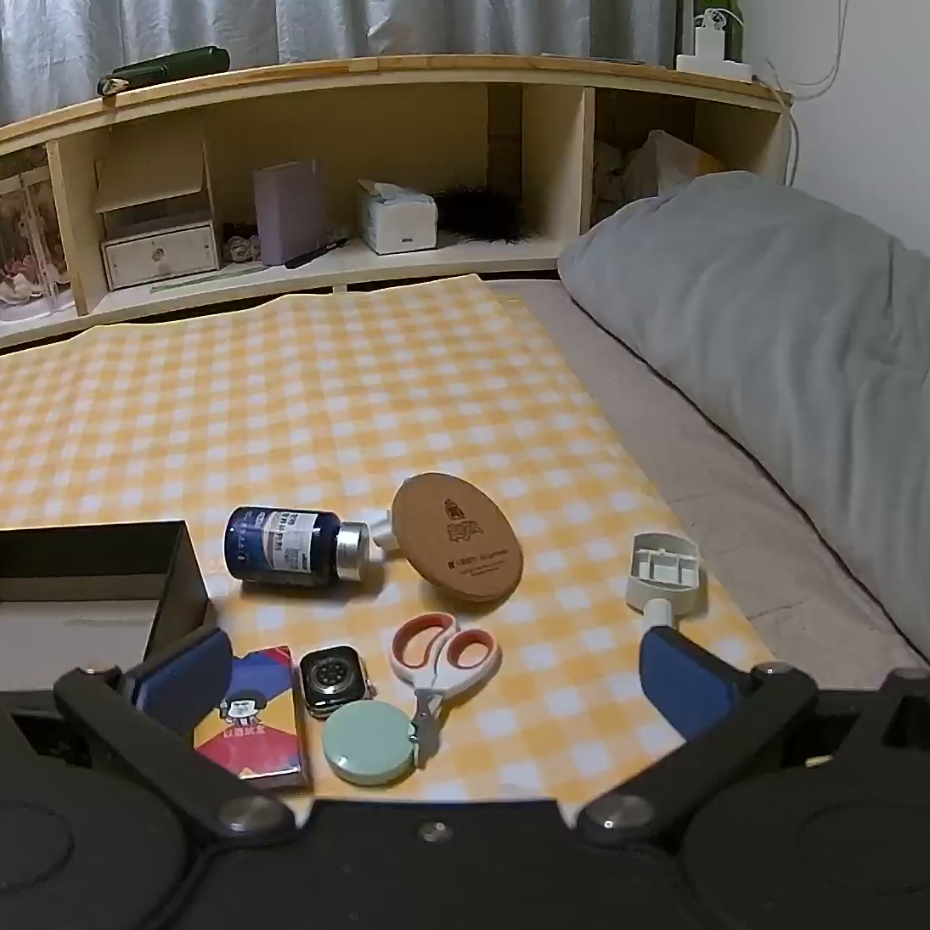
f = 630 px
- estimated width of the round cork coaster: 0.101 m
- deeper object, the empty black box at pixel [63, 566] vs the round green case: The empty black box
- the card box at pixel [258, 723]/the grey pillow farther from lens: The grey pillow
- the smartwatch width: 0.038 m
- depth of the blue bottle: 0.395 m
